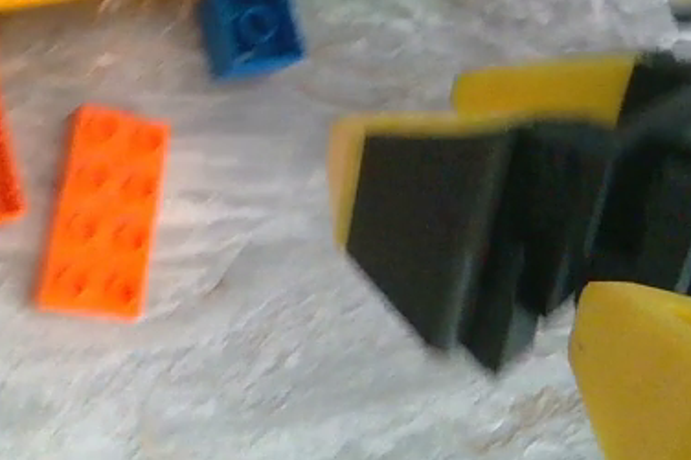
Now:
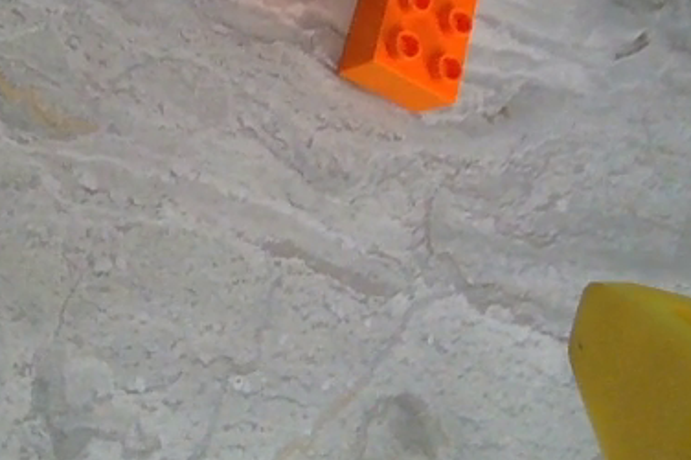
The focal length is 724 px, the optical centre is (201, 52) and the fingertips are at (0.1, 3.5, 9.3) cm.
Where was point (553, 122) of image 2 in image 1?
[277, 278]
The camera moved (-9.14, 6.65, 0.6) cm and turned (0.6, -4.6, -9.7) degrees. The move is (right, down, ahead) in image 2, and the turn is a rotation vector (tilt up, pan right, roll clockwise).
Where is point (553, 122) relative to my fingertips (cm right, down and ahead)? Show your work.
Match in image 1: (277, 278)
Lens distortion: small
Without the rotation = (277, 278) rotated by (-0.6, 4.6, 9.7) degrees = (296, 303)
Parallax in x = 296 - 553 = -257 px
Pixels from centre = 296 - 201 = 95 px
Depth = (focal length * move right - pixels from centre * move ahead) / parallax = (724 * (-9.14) - 95 * 0.6) / (-257) = (-6617.36 - 57) / (-257) = -6674.36 / (-257) = 26.0 cm
Right of the camera = (x - centre x) * depth / focal length = (553 - 201) * 26.0 / 724 = 12.6 cm
Down from the camera = (y - centre y) * depth / focal length = (122 - 52) * 26.0 / 724 = 2.5 cm
Offset = (right, down, depth) - fingertips = (12.6, 2.5, 26.0) - (0.1, 3.5, 9.3) = (12.5, -1.0, 16.7) cm
Between the fingers? no
